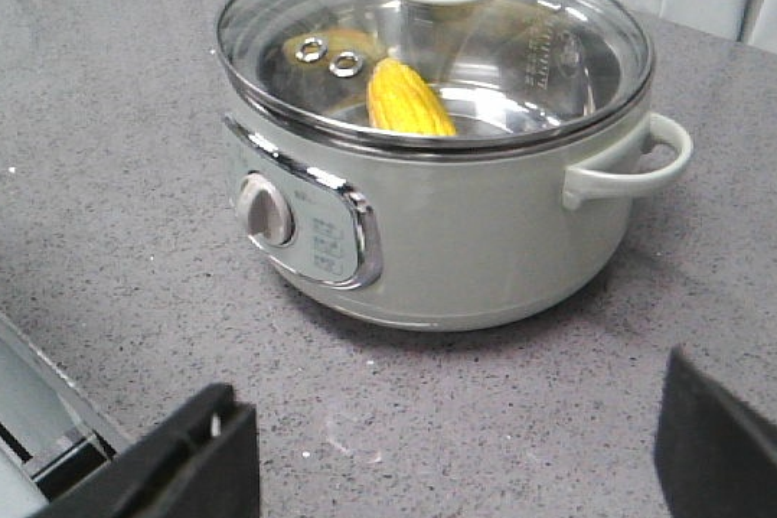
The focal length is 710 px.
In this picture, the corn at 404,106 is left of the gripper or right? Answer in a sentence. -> It's left for the corn at 404,106.
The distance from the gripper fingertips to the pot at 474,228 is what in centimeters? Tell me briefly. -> 22.6 cm.
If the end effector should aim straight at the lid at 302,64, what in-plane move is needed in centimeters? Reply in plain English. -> 8.9 cm to the left and 1.6 cm up in the gripper frame.
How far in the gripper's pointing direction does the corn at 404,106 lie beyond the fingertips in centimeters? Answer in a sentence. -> I'd say 33.1 cm.
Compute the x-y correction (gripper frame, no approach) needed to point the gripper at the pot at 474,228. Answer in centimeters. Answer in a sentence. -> In the tool frame, pointing the fingers straight at the pot at 474,228 calls for a shift of 1.2 cm to the right and 4.6 cm down.
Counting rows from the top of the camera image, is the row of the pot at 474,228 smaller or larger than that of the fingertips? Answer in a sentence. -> The row number is smaller for the pot at 474,228.
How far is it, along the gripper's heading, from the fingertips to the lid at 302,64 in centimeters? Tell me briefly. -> About 34.3 cm, forward only.
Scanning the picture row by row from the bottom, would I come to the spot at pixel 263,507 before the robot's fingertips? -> Yes.
